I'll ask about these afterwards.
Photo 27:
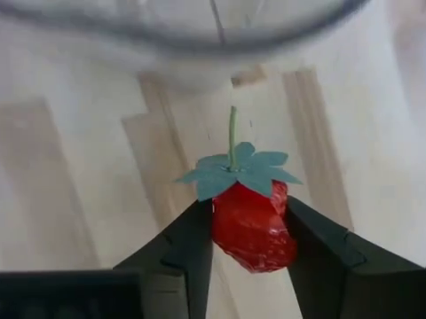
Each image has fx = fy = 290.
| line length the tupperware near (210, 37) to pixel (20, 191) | 11.8 cm |
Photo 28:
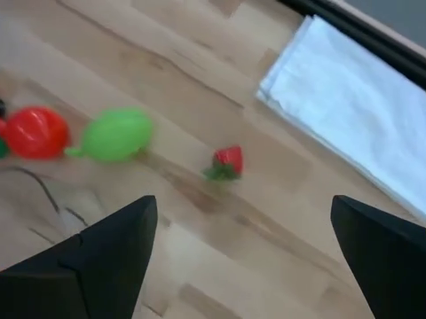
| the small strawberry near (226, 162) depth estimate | 27.8 cm |
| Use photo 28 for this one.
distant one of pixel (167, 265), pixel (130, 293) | pixel (167, 265) |
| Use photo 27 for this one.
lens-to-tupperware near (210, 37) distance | 14.2 cm |
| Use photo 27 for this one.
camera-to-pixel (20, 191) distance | 14.2 cm |
